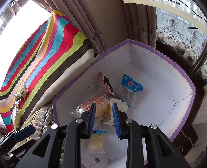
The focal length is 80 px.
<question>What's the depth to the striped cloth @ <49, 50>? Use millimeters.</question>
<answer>Around 308 mm</answer>
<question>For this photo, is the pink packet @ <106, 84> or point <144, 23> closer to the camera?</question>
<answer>The pink packet @ <106, 84></answer>
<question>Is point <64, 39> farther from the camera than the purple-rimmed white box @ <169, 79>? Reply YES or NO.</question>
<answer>YES</answer>
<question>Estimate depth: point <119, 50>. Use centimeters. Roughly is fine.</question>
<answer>Around 23 cm</answer>
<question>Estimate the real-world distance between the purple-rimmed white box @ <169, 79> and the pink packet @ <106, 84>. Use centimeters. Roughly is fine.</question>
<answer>Around 19 cm</answer>
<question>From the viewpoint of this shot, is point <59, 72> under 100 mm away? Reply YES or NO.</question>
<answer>NO</answer>
